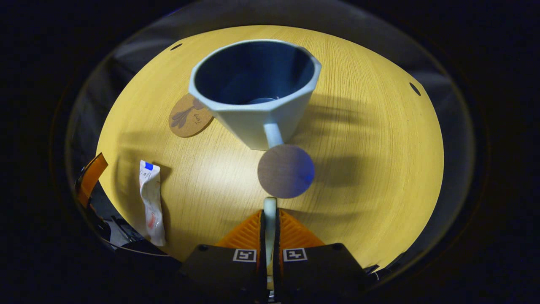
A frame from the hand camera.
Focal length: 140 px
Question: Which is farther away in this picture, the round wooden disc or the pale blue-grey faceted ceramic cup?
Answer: The pale blue-grey faceted ceramic cup, it's more distant.

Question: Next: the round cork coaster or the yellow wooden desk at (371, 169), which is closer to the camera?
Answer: the yellow wooden desk

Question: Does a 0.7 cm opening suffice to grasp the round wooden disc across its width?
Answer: no

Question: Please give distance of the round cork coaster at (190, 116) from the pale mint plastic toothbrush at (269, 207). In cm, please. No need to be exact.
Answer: Approximately 15 cm.

